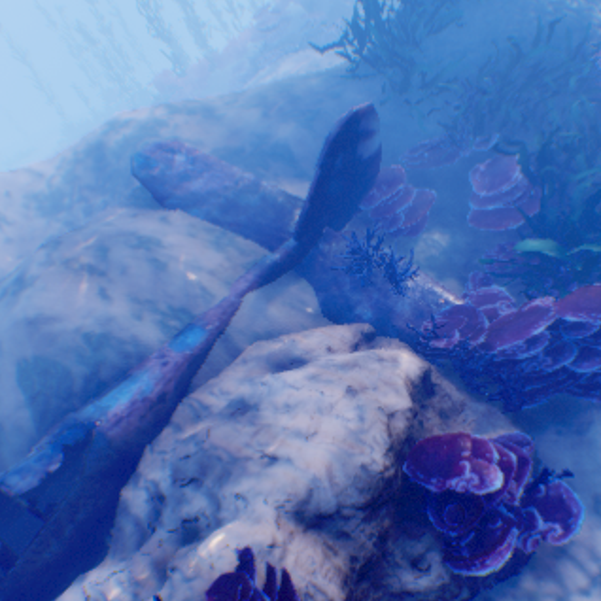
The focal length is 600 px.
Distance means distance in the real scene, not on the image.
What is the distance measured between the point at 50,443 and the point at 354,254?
156 inches

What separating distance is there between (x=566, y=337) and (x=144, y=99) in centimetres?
3896

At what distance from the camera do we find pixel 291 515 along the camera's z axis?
4.43 m

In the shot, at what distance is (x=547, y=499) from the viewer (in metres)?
4.93

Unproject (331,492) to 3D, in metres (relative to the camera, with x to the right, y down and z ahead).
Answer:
(0.25, 1.43, 4.42)

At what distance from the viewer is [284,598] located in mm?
3927

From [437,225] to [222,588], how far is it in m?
6.50

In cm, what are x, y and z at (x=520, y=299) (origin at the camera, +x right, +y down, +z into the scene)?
(292, 0, 763)

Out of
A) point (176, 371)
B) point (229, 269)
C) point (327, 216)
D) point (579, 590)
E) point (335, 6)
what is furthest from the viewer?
point (335, 6)

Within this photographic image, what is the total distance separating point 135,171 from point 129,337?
2848mm

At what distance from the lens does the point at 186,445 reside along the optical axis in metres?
5.33

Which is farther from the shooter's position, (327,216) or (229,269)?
(327,216)

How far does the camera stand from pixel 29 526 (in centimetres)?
637

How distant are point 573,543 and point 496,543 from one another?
4.74ft

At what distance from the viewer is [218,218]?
806cm

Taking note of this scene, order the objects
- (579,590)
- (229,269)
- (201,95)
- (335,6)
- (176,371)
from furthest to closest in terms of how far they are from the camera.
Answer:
(201,95), (335,6), (229,269), (176,371), (579,590)

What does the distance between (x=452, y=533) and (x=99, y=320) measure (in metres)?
4.30

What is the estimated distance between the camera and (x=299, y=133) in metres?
10.5

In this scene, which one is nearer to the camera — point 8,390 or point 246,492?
point 246,492

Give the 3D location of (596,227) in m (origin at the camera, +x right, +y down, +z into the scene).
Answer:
(3.94, -0.95, 7.61)

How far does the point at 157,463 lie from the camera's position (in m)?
5.94

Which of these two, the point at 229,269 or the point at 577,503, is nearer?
the point at 577,503

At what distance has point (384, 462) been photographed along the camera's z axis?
4.48 metres
